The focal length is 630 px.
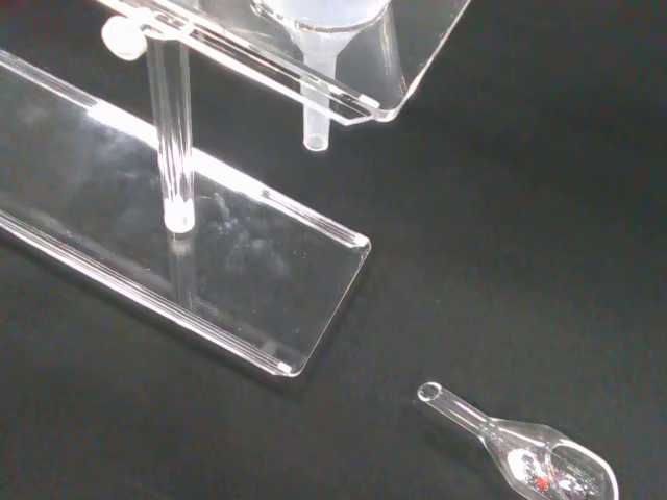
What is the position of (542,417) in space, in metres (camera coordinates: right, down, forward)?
(0.108, 0.087, 0.336)

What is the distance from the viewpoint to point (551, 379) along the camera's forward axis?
34.8cm

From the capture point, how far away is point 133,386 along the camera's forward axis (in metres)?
0.307

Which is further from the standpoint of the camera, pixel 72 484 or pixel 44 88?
pixel 44 88

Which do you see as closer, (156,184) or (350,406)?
(350,406)

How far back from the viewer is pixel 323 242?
0.366 meters

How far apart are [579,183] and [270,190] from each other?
20.6cm

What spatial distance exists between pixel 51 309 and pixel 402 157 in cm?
22.4

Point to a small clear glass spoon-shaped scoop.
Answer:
[525, 453]

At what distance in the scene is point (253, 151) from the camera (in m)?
0.392

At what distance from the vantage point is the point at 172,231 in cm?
35.1

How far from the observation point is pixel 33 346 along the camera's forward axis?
30.9cm

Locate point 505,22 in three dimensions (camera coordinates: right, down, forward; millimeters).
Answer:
(131, -178, 498)

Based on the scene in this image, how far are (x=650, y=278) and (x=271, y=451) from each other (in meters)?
0.254

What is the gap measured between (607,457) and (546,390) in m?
0.043

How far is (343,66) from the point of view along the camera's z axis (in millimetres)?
179

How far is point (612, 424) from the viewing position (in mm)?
341

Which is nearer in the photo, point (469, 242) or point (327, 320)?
point (327, 320)
